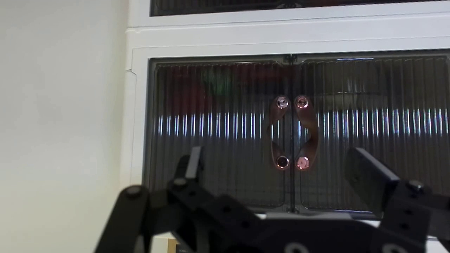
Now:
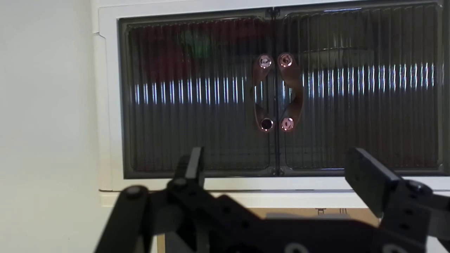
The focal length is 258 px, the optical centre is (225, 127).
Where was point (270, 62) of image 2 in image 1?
[287, 103]
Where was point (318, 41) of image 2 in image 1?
[333, 86]
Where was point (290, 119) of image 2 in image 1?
[306, 158]
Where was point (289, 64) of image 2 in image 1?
[305, 105]
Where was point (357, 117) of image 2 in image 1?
hidden
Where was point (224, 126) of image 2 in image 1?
[240, 161]
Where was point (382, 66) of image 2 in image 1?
[396, 111]
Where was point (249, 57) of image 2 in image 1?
[267, 97]
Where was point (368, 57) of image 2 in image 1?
[381, 102]
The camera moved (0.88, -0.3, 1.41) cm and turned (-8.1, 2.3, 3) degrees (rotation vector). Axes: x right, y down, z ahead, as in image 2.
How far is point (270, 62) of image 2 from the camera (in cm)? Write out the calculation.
Same point in image 1: (287, 103)
Lens distortion: small
Without the rotation = (287, 103) rotated by (8.1, -2.3, -3) degrees = (275, 63)
Parallax in x = 275 - 270 = 5 px, too small to triangulate
Depth ≈ 32.1 cm
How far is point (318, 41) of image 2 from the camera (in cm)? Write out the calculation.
Same point in image 1: (333, 86)
Lens distortion: small
Without the rotation = (333, 86) rotated by (8.1, -2.3, -3) degrees = (321, 43)
Parallax in x = 321 - 318 = 3 px, too small to triangulate
Depth ≈ 31.9 cm
